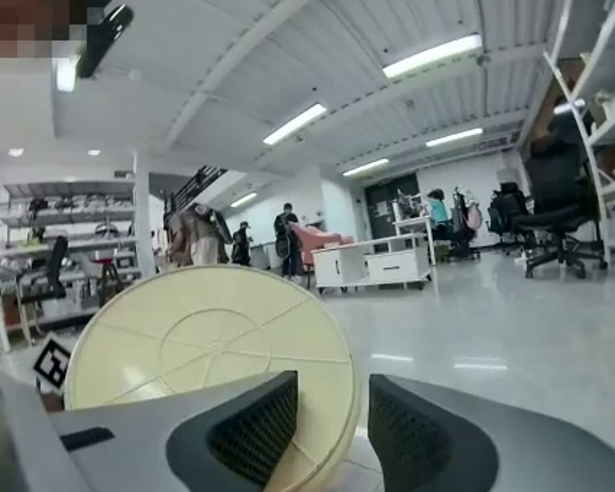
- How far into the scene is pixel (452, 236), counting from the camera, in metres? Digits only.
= 3.114
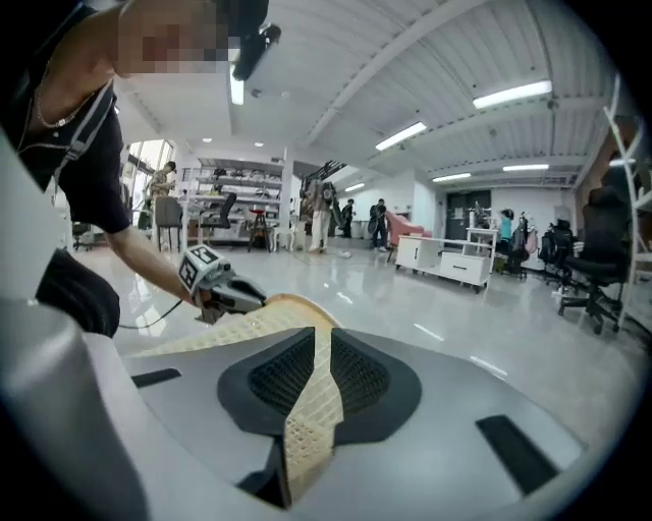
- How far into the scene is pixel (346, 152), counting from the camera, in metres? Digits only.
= 4.142
